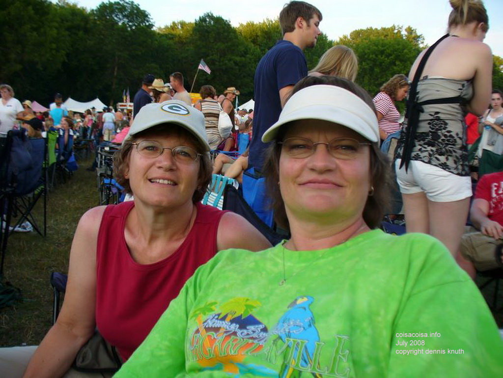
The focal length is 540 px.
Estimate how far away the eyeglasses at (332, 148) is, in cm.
83.9
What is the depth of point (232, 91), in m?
10.325
